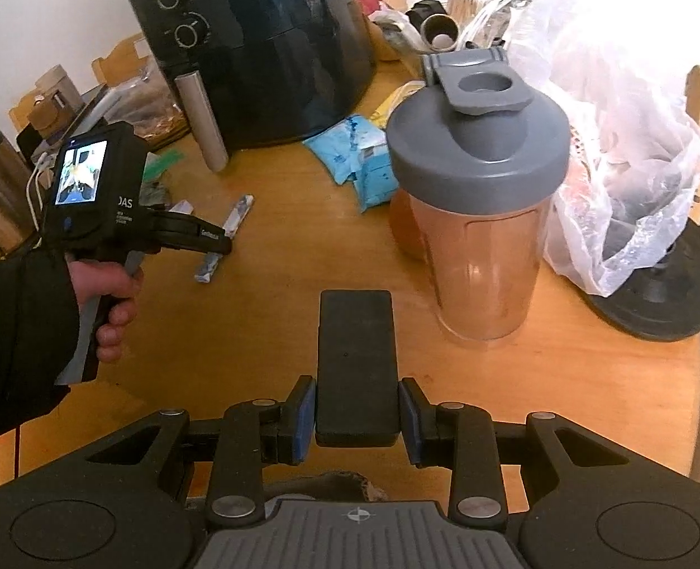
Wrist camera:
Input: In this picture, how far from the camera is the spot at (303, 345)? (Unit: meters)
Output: 0.339
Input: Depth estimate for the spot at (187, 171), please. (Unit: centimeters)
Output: 55.5
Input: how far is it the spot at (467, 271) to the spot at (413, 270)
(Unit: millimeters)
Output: 133
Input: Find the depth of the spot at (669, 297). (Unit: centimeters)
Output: 25.9
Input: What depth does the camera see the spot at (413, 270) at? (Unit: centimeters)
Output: 35.6
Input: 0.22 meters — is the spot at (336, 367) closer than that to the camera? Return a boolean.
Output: True
